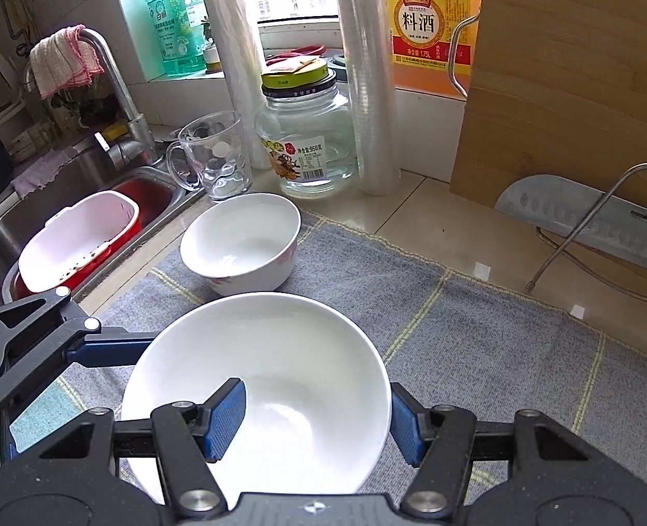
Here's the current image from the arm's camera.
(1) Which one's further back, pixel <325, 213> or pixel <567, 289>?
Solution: Pixel <325, 213>.
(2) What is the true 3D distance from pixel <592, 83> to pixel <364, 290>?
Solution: 25.8 cm.
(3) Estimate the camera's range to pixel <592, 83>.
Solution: 21.9 cm.
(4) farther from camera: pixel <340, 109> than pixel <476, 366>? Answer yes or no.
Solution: Yes.
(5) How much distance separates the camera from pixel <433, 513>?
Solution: 5.0 cm.
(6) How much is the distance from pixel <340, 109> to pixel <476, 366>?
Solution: 29.1 cm.
